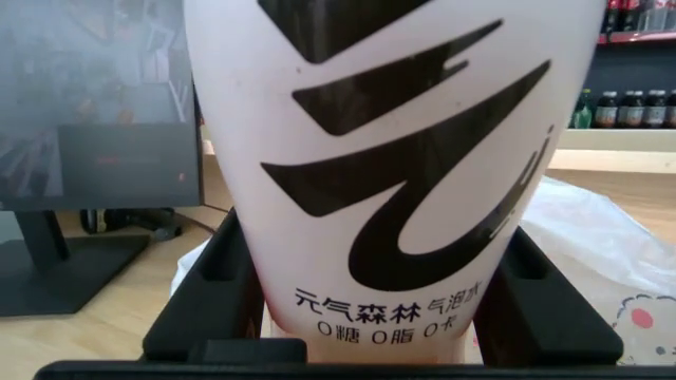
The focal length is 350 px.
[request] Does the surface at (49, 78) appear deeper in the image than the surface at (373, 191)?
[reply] yes
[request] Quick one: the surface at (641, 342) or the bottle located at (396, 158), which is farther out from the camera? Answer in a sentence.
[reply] From the camera's viewpoint, the farther of the bottle located at (396, 158) and the surface at (641, 342) is the surface at (641, 342).
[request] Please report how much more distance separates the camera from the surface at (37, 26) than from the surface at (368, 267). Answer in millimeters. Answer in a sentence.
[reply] The surface at (37, 26) sits deeper in the scene than the surface at (368, 267), by 340mm.
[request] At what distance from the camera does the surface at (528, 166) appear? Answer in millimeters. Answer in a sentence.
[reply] From where the picture was taken, the surface at (528, 166) is about 58mm away.
